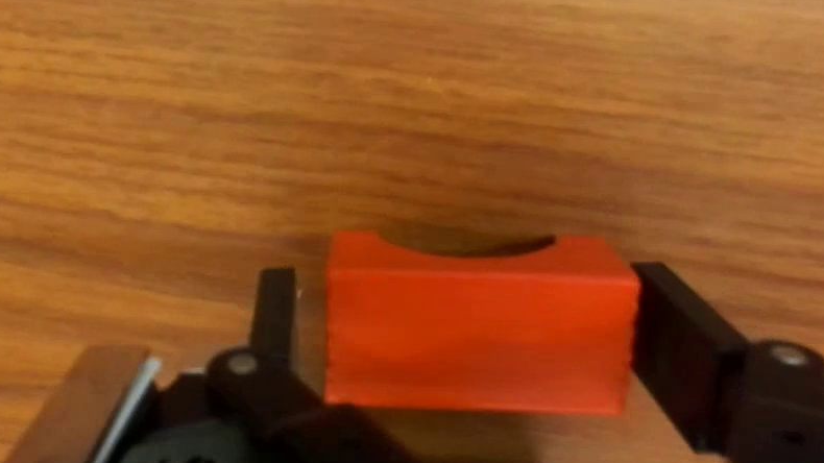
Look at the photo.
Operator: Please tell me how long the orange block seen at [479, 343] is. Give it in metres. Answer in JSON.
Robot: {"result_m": 0.060}
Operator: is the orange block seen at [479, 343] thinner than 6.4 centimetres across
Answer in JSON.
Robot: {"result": true}
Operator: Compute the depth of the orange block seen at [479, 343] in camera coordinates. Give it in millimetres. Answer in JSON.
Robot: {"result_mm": 150}
